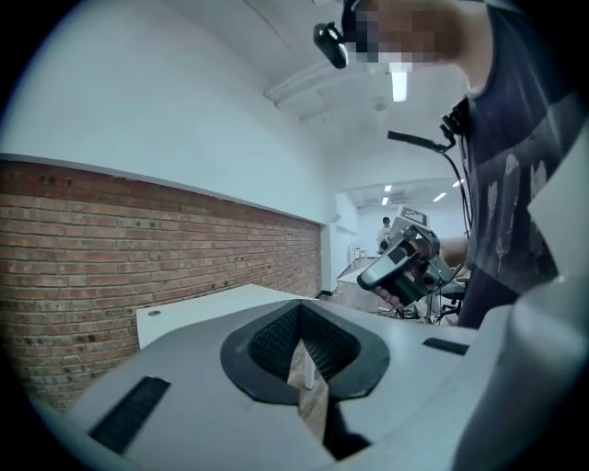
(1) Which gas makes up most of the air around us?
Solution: Nitrogen
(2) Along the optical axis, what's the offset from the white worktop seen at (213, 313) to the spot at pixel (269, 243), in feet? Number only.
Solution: 2.6
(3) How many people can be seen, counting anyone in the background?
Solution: Two people
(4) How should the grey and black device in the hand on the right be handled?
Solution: Keep a firm hold on it and avoid knocking or dropping it, as it looks like a piece of equipment with moving parts.
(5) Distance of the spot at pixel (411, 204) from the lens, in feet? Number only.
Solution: 13.8
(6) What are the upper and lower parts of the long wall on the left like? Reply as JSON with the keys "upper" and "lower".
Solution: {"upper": "plain white", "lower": "red-brown brick"}
